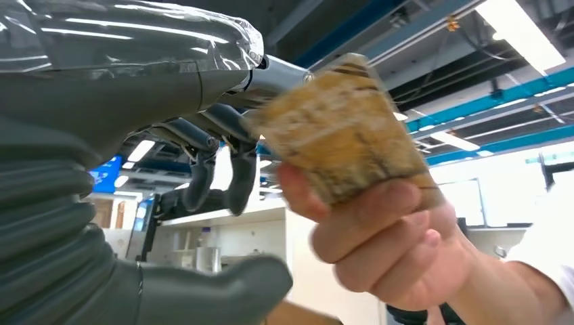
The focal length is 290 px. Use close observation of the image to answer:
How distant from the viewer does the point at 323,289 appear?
0.426 meters

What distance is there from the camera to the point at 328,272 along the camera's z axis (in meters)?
0.437
